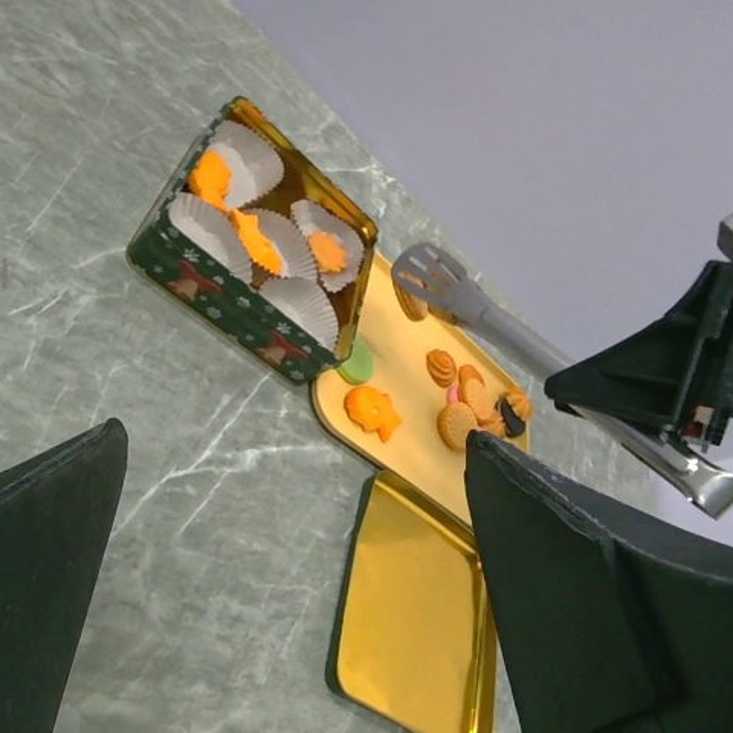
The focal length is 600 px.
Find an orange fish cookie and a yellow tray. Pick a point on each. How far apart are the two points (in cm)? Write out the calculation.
Orange fish cookie: at (368, 405), depth ~ 50.5 cm
Yellow tray: at (416, 454), depth ~ 54.7 cm
Offset in the image plane ~ 6.7 cm
Depth offset = 54.7 - 50.5 = 4.2 cm
Total distance = sqrt(offset in the image plane**2 + depth offset**2) = sqrt(6.7**2 + 4.2**2) = 7.9 cm
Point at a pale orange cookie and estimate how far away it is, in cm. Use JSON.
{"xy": [457, 419], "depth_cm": 59.1}
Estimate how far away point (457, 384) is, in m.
0.63
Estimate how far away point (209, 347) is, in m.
0.43
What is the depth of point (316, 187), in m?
0.52
